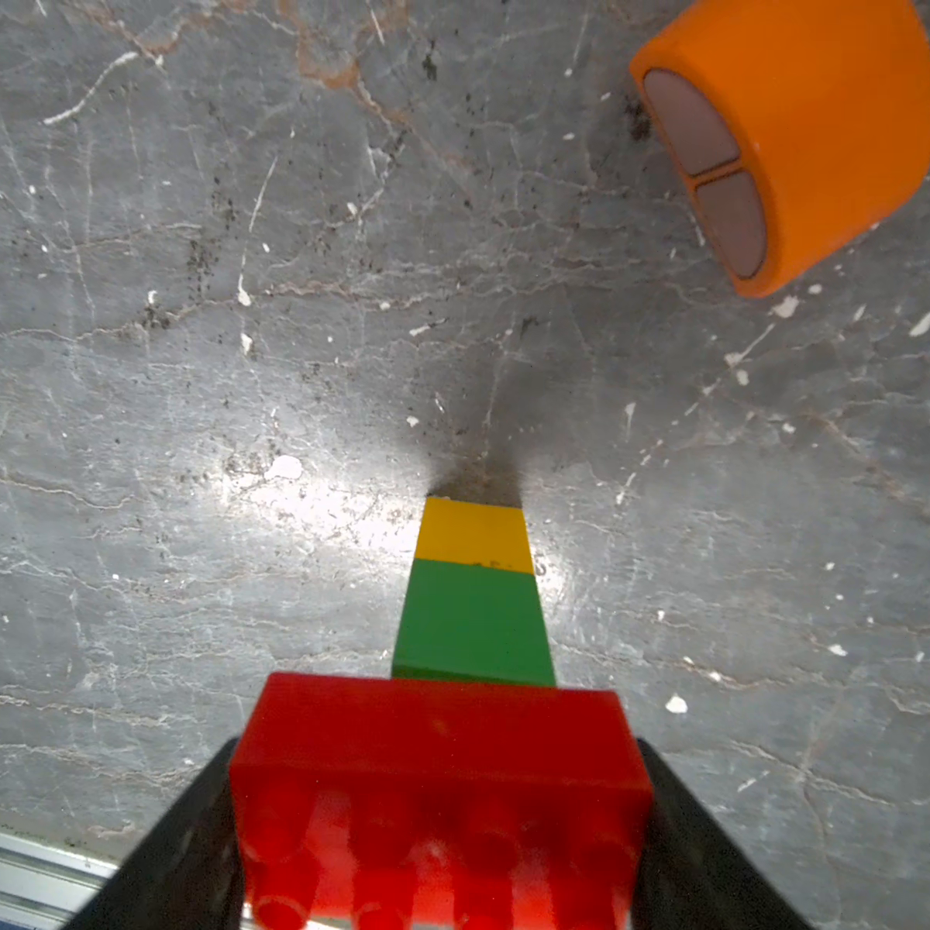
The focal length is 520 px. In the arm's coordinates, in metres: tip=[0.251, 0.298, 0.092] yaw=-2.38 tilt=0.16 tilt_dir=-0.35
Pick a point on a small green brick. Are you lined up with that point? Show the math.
Small green brick: at (471, 634)
Where the gripper would land: (444, 763)
Offset right in the image: about 0.004 m
Offset up in the image: about 0.011 m
Image right, in the arm's axes = (cos(yaw), sin(yaw)) = (cos(-2.38), sin(-2.38)) = (-0.724, -0.690)
Image up, in the arm's axes = (-sin(yaw), cos(yaw)) = (0.690, -0.724)
Move = offset right * image right + offset up * image up = 0.004 * (-0.724, -0.690) + 0.011 * (0.690, -0.724) = (0.005, -0.011) m
Goal = tip + move = (0.251, 0.298) + (0.005, -0.011) = (0.256, 0.287) m
Length of the move = sqrt(0.005^2 + (-0.011)^2) = 0.012 m
Lined up (within 0.02 m)? 0.012 < 0.02, so yes
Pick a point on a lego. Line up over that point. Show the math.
Lego: at (430, 802)
Where the gripper would land: (444, 763)
Offset right in the image: about -0.001 m
Offset up in the image: about 0.009 m (measured parallel to the ground, though from here the point appears below the landing spot)
Image right, in the arm's axes = (cos(yaw), sin(yaw)) = (cos(-2.38), sin(-2.38)) = (-0.724, -0.690)
Image up, in the arm's axes = (-sin(yaw), cos(yaw)) = (0.690, -0.724)
Move = offset right * image right + offset up * image up = -0.001 * (-0.724, -0.690) + 0.009 * (0.690, -0.724) = (0.007, -0.006) m
Goal = tip + move = (0.251, 0.298) + (0.007, -0.006) = (0.258, 0.292) m
Length of the move = sqrt(0.007^2 + (-0.006)^2) = 0.009 m
Lined up already (within 0.02 m)? 0.009 < 0.02, so yes
